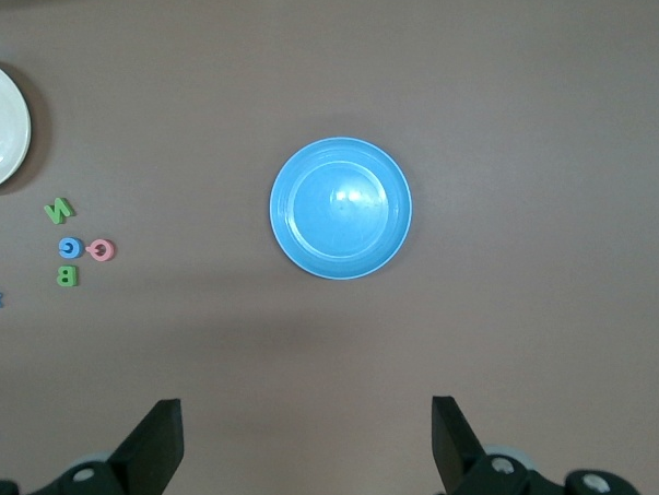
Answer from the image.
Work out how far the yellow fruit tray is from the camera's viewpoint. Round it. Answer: I can't spot any yellow fruit tray.
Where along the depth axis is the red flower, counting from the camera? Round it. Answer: I can't spot any red flower.
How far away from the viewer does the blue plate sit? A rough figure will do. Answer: 608 millimeters
